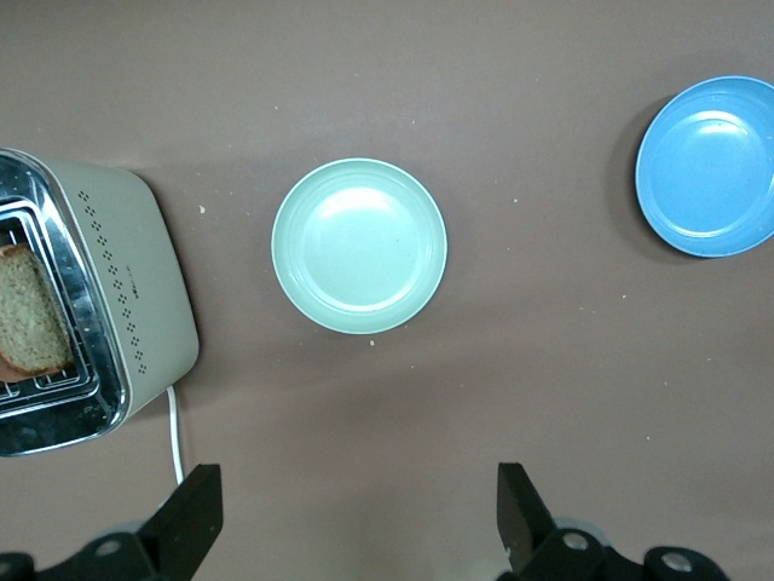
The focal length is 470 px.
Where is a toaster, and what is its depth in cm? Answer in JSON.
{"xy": [90, 220], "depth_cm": 39.4}
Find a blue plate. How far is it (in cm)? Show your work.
Location: (705, 162)
Edge pixels: (705, 81), (705, 256)
Size in the image = 256 − 81 = 175 px
Physical size ≈ 19.2 cm
Distance = focal length × physical size ÷ size in the image = 470 × 19.2 ÷ 175 = 51.6 cm
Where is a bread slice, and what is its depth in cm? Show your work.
Location: (36, 350)
Edge pixels: (36, 257), (36, 375)
Size in the image = 375 − 257 = 118 px
Physical size ≈ 9.6 cm
Distance = focal length × physical size ÷ size in the image = 470 × 9.6 ÷ 118 = 38.2 cm
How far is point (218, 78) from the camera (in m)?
0.517
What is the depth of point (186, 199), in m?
0.538
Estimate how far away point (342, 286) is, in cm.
55.2
